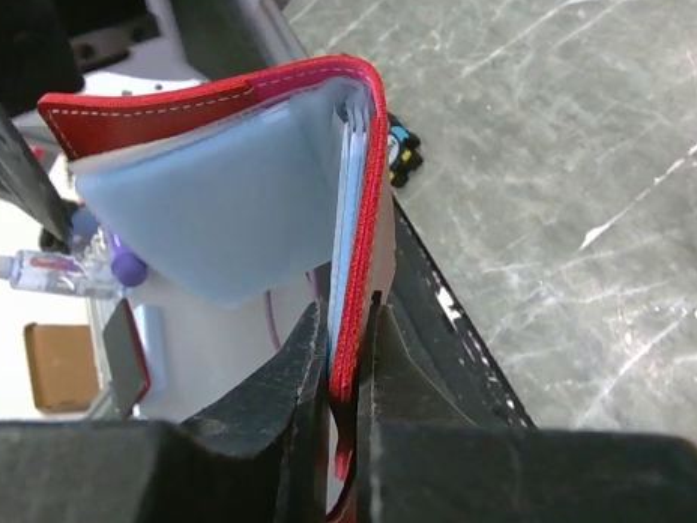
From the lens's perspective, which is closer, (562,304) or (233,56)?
(233,56)

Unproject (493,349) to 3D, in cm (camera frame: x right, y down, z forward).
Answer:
(11.1, 6.7, 44.8)

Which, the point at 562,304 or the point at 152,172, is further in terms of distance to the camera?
the point at 562,304

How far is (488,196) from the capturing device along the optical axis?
473 millimetres

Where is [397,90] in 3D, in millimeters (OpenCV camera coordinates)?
(48, -166, 569)

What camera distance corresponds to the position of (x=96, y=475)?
0.107 feet

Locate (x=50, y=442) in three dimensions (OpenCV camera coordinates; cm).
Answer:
(-1.7, 1.0, 3.4)

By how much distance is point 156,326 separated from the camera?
80.2cm

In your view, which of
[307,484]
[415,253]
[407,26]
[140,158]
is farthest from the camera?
[407,26]

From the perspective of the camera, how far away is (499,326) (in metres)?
0.447

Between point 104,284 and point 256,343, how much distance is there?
1.054 ft

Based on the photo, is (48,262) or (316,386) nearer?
(316,386)

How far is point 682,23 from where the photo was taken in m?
0.384

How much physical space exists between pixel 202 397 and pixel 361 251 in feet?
2.119

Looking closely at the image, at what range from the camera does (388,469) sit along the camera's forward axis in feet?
0.106

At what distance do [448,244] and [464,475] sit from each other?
470mm

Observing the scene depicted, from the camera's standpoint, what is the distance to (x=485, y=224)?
47.1cm

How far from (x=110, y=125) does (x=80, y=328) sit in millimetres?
2762

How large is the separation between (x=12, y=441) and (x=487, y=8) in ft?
1.787

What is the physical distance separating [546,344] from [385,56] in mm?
334

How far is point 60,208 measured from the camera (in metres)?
0.159

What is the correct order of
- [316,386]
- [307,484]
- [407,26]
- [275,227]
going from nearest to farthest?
[307,484]
[316,386]
[275,227]
[407,26]

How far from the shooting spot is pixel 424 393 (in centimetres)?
8.9
